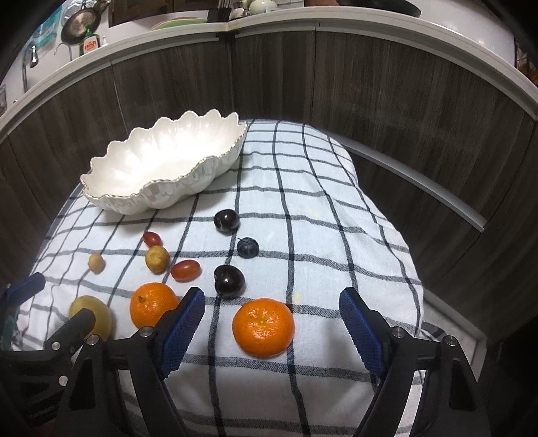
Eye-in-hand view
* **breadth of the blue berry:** 2.2 cm
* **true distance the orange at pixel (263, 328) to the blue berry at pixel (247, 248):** 8.8 cm
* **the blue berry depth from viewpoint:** 19.6 cm
